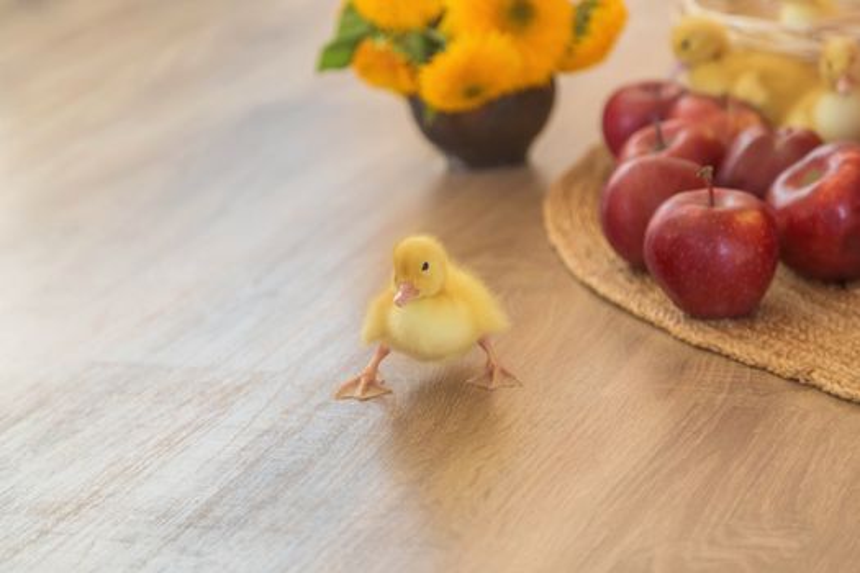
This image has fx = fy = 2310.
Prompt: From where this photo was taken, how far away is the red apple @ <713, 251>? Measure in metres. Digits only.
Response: 1.337

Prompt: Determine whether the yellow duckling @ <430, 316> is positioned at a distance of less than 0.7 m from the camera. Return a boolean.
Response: False

